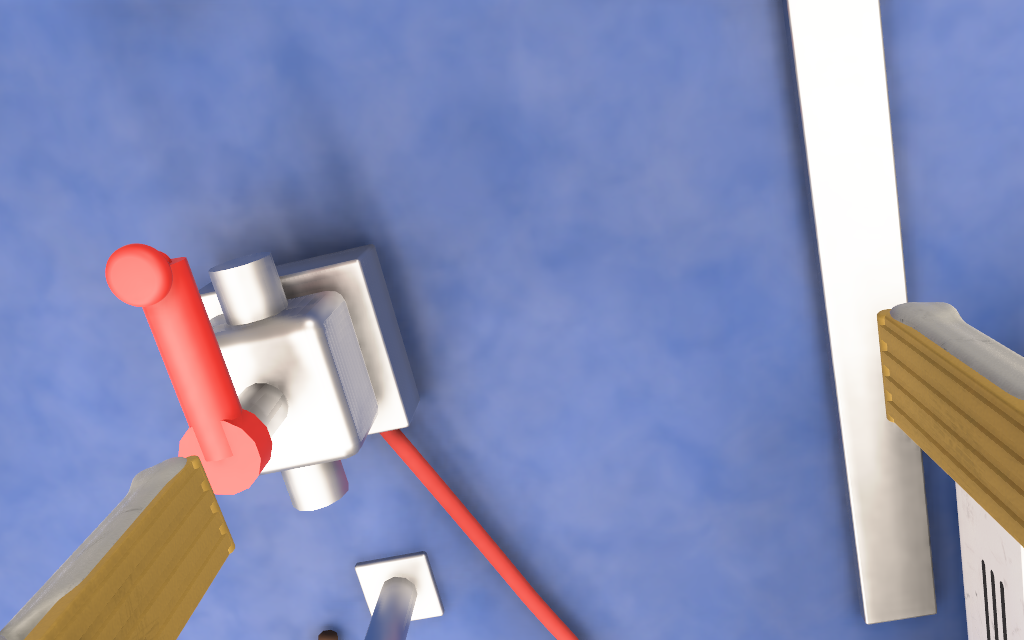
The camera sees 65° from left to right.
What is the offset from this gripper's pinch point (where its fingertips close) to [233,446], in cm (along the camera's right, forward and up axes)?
(-11.0, 13.0, -2.3)

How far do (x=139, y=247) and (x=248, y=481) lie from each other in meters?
0.097

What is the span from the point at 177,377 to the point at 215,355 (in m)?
0.015

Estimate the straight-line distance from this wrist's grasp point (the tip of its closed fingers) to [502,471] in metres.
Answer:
0.283

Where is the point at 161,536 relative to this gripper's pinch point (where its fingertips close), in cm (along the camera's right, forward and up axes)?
(-7.3, -1.7, -1.7)

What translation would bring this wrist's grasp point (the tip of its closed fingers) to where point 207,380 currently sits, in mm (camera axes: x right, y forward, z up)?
(-117, 123, 2)

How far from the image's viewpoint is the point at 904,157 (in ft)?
1.257

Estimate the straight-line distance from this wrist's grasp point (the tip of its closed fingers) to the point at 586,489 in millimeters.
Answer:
288

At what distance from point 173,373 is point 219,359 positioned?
1.7 centimetres

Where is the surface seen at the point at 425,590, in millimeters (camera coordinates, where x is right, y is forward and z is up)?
(-51, 470, -159)

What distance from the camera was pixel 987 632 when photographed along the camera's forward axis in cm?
37.7

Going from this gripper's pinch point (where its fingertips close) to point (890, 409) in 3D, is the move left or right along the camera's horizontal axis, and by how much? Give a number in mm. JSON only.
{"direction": "right", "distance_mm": 72}

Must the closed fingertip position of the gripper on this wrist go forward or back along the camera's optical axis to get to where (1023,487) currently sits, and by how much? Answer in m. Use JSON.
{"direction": "back", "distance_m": 0.052}

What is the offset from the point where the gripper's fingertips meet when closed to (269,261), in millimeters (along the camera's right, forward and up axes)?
(-112, 182, 50)

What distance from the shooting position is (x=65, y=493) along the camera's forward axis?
46.8cm

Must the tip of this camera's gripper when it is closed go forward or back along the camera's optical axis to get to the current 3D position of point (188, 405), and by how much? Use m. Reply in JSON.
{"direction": "forward", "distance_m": 0.124}

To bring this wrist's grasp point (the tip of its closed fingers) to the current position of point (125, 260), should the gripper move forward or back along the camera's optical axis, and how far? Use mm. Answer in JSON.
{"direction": "forward", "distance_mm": 99}

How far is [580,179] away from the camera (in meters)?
0.395

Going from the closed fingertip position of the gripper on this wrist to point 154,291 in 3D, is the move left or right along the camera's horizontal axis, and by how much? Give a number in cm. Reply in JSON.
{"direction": "left", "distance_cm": 12.7}

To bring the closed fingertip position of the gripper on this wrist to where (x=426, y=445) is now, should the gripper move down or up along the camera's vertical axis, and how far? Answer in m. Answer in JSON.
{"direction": "down", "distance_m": 0.046}
